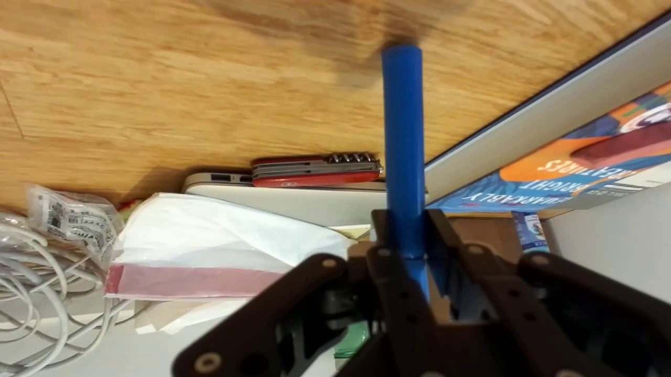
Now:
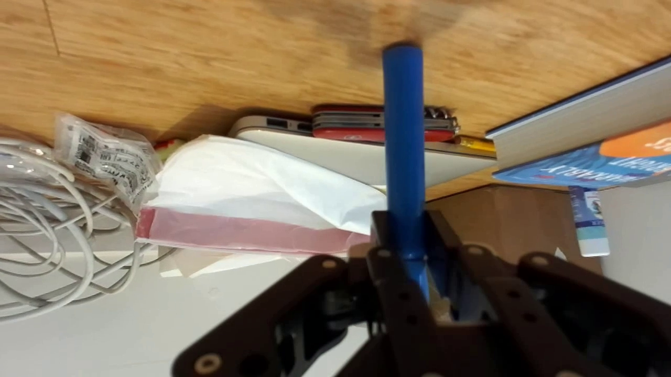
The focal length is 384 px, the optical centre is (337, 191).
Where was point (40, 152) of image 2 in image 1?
[14, 221]
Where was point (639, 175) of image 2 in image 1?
[559, 196]
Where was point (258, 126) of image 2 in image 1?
[203, 181]
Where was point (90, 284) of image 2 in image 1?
[65, 344]
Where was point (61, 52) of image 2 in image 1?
[25, 135]
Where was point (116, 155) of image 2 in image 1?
[82, 218]
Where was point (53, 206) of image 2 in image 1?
[30, 271]
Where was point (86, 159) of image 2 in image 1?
[57, 224]
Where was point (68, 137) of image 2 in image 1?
[39, 206]
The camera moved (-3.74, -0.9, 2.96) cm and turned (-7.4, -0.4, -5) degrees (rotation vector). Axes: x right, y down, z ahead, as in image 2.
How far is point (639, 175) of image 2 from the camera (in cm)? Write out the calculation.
Same point in image 1: (559, 196)
Lens distortion: small
Without the rotation = (559, 196) rotated by (7.4, 0.4, 5) degrees = (564, 166)
Shift in x = 564 - 639 = -75 px
Pixels from centre = 564 - 337 = 227 px
Depth = (focal length × move right - pixels from centre × move ahead) / shift = (384 × (-3.74) - 227 × 2.96) / (-75) = (-1436.16 - 671.92) / (-75) = -2108.08 / (-75) = 28.1 cm
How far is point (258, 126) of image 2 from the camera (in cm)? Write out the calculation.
Same point in image 1: (203, 181)
Lens distortion: small
Without the rotation = (203, 181) rotated by (7.4, 0.4, 5) degrees = (208, 119)
Shift in x = 208 - 258 = -50 px
Pixels from centre = 208 - 337 = -129 px
Depth = (focal length × move right - pixels from centre × move ahead) / shift = (384 × (-3.74) - (-129) × 2.96) / (-50) = (-1436.16 - (-381.84)) / (-50) = -1054.32 / (-50) = 21.1 cm
